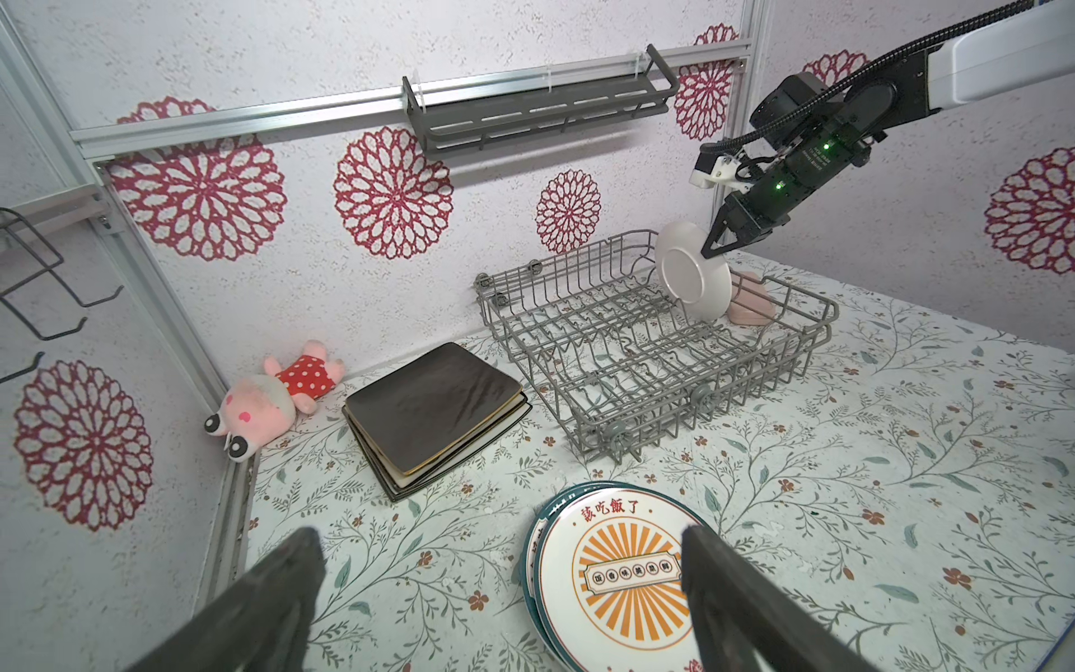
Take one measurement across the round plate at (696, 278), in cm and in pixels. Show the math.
Real size ≈ 16.9 cm
Edges: (664, 228), (723, 314)
Apparent size = √((723 − 664)² + (314 − 228)²) = 104 px
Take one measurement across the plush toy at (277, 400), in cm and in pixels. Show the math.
Real size ≈ 8.9 cm
Edges: (256, 374), (293, 420)
Apparent size = √((293 − 256)² + (420 − 374)²) = 59 px
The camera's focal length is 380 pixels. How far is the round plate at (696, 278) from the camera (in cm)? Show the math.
Depth = focal length × real size / apparent size = 380 × 16.9 / 104 = 61.7 cm
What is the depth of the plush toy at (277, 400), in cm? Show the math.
Depth = focal length × real size / apparent size = 380 × 8.9 / 59 = 57.3 cm
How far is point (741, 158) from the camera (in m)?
0.534
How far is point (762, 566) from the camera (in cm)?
36.8
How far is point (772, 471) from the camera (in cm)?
44.5
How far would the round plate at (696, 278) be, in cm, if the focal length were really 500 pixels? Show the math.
Depth = focal length × real size / apparent size = 500 × 16.9 / 104 = 81.2 cm
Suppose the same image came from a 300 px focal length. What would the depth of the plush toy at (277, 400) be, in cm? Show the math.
Depth = focal length × real size / apparent size = 300 × 8.9 / 59 = 45.3 cm
